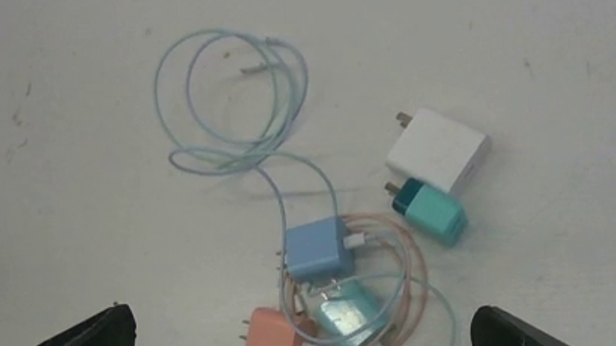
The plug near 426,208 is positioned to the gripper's right.
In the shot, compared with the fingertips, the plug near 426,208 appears higher.
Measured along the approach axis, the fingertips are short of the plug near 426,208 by 19.7 centimeters.
